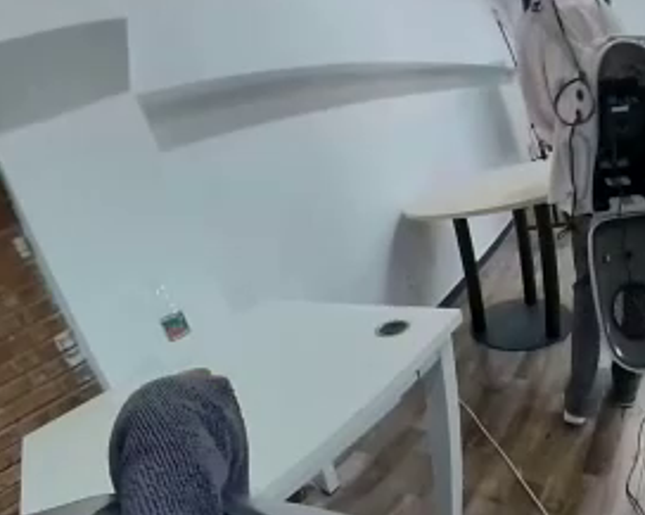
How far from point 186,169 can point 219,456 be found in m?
1.189

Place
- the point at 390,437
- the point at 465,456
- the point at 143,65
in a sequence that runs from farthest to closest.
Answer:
the point at 390,437, the point at 465,456, the point at 143,65

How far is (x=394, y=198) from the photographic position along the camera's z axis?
2.005 meters

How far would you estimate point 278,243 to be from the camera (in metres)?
1.403

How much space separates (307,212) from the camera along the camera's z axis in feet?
5.016

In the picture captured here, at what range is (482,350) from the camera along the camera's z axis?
1.852m

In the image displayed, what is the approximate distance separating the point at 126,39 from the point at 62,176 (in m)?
0.393

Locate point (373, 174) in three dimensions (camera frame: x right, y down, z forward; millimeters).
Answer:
(260, -411, 1895)

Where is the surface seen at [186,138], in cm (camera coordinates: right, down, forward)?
(-43.7, -42.0, 115.9)

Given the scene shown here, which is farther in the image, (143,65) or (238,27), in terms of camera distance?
(238,27)

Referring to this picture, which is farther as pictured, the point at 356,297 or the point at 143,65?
the point at 356,297

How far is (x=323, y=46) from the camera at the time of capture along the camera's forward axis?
61.65 inches

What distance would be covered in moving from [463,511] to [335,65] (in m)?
1.760

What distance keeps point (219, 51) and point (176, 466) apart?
4.412 ft

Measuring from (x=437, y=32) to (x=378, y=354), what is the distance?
2.729 metres

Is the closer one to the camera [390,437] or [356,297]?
[390,437]

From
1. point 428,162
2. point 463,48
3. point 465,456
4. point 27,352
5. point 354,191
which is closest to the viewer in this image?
point 27,352

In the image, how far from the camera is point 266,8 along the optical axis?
4.433ft

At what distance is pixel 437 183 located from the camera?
93.67 inches

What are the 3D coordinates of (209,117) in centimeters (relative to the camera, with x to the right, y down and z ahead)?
(-37.4, -51.7, 124.0)

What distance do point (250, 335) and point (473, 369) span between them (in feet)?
4.264

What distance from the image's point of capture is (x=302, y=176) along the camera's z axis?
1533mm

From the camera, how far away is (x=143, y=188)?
85.2 cm
